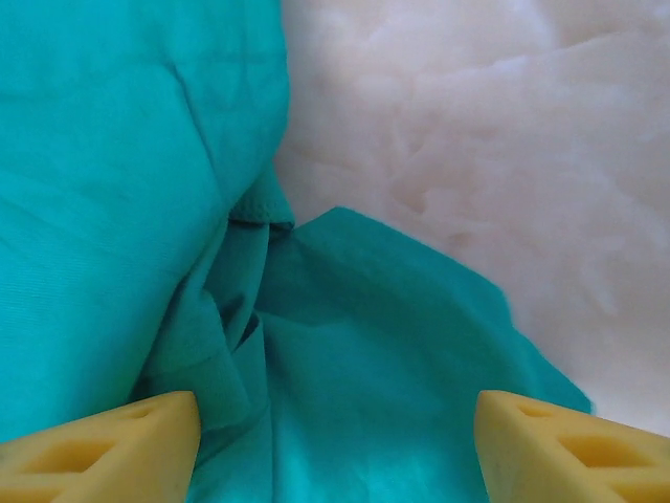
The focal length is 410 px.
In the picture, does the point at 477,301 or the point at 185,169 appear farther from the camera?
the point at 477,301

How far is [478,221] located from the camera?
0.454 feet

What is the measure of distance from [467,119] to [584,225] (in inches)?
2.07

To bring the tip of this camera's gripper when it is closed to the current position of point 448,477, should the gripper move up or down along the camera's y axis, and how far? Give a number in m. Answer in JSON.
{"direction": "down", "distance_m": 0.033}

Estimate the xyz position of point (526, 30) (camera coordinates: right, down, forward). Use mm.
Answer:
(66, -78, 141)

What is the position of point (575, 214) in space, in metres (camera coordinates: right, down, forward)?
(0.080, -0.014, 0.136)

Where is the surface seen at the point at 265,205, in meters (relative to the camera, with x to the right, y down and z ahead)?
(-0.022, -0.016, 0.130)

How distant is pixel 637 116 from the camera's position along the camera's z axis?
136mm

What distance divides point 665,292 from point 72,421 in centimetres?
16.7

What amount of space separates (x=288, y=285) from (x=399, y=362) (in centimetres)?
4.5

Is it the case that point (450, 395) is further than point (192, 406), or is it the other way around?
point (450, 395)

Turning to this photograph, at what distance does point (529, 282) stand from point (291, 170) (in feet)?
0.292

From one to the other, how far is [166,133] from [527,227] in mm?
113

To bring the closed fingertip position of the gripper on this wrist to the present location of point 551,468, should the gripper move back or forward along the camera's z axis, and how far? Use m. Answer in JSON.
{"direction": "back", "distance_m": 0.030}

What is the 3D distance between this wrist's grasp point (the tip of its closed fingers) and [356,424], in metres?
0.043

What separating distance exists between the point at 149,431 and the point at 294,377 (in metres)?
0.067

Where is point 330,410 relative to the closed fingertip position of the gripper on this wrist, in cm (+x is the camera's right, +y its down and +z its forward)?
(-0.2, 1.4, 3.9)

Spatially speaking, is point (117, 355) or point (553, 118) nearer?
point (117, 355)

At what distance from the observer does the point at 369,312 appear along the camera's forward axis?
0.137 m

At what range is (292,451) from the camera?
5.19 inches

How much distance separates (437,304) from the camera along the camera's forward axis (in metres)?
0.130

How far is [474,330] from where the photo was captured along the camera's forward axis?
12.6cm

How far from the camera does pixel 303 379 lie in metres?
0.134

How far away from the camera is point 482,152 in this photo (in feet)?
0.458

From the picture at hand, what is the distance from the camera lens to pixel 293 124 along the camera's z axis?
0.479 ft
